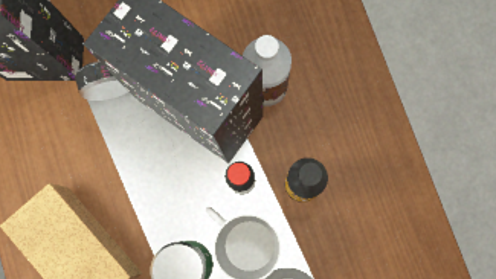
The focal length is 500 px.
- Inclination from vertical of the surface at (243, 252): 90°
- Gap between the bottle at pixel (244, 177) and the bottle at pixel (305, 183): 0.046 m
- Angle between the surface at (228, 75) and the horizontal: 0°
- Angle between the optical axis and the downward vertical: 11°
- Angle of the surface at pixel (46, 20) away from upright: 0°
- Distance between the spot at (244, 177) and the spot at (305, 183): 0.091 m
